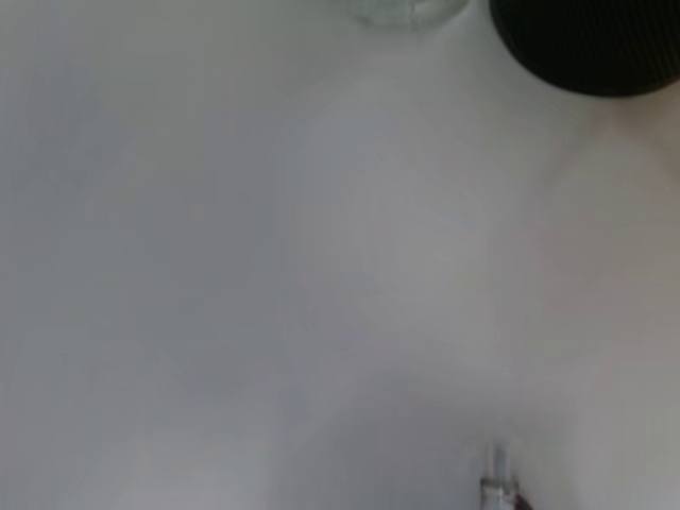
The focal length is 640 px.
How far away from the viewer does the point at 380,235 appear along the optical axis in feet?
0.705

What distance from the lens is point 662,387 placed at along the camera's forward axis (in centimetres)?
19.9

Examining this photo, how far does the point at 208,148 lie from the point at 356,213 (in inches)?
2.24

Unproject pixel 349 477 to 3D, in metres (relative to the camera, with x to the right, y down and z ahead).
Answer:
(0.001, 0.067, 0.197)

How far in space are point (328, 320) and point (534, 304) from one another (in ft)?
0.218

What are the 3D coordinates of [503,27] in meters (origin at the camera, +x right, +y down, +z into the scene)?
(0.055, -0.081, 0.228)

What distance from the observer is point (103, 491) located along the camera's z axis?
199 millimetres

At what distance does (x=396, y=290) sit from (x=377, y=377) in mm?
29

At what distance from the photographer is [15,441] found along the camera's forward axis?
0.204 metres

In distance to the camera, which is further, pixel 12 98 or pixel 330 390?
pixel 12 98

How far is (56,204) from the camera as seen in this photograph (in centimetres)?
22.3

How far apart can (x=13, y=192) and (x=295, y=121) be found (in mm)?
101

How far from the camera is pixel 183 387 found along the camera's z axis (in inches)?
8.10

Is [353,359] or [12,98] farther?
[12,98]

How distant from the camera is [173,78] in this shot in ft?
0.762

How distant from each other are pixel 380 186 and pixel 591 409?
9.7cm

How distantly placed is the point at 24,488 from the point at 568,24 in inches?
8.86

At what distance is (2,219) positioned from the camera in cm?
22.2

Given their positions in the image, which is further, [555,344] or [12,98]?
[12,98]

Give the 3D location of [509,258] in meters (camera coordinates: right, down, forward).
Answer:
(0.053, 0.001, 0.211)

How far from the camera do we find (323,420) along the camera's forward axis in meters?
0.201
